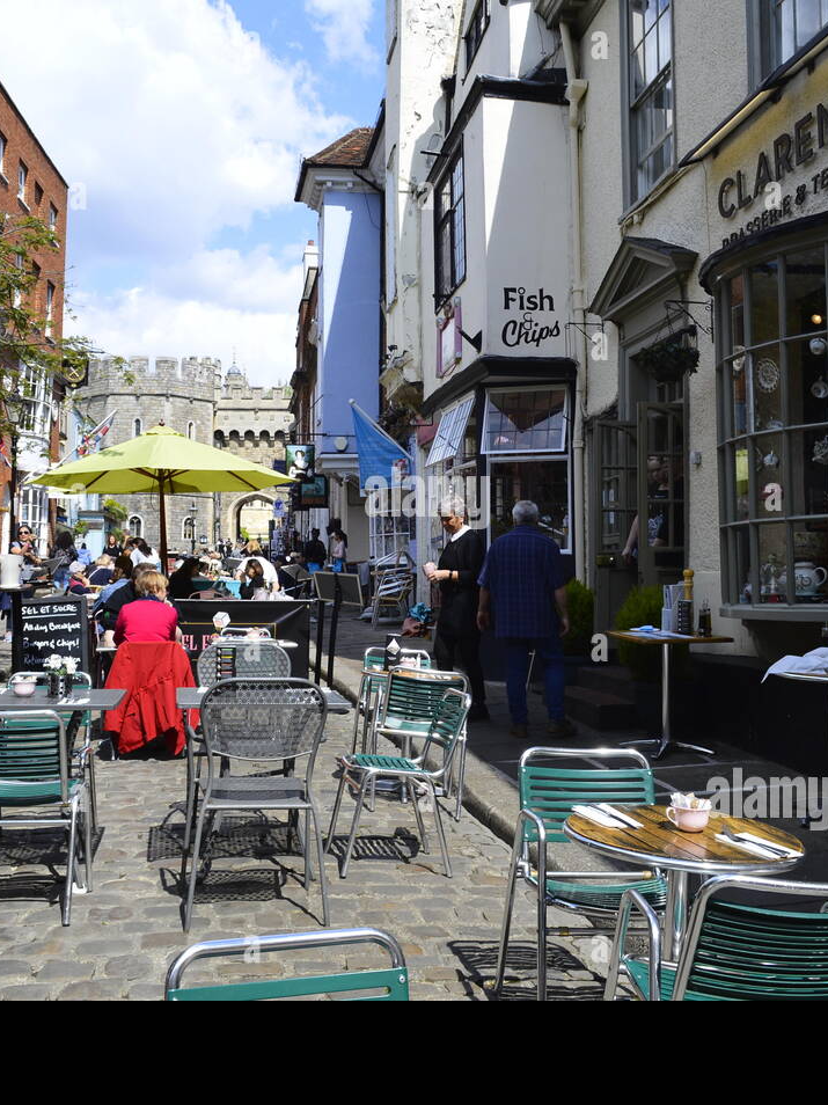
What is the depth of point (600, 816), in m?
3.510
